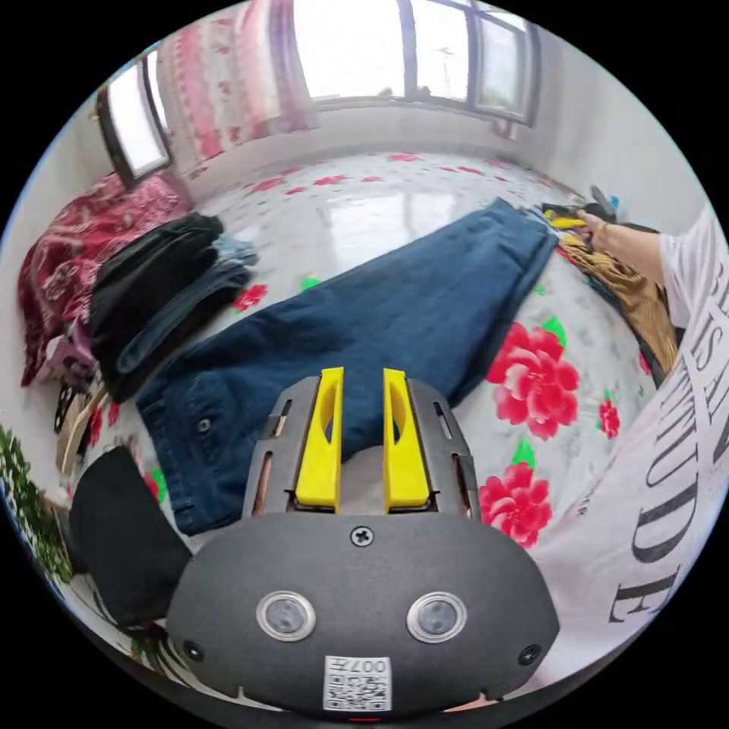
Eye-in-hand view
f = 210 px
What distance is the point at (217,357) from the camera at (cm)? 26.6 cm
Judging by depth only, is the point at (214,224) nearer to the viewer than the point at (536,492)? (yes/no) No
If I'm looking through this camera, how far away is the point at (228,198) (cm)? 73.2 cm
